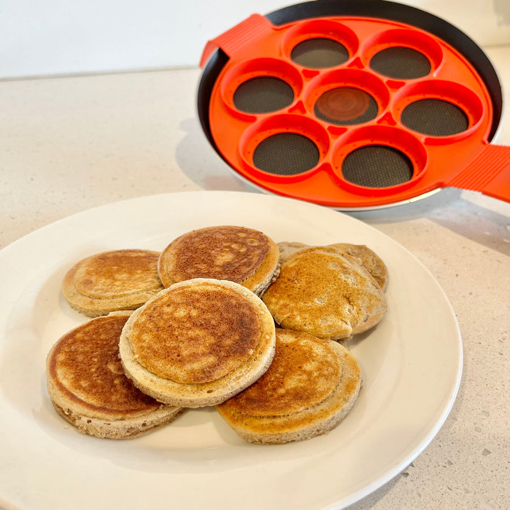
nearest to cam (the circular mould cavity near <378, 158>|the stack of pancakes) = the stack of pancakes
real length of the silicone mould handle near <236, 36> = 6cm
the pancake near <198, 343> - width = 8cm
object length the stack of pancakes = 18cm
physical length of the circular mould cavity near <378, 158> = 7cm
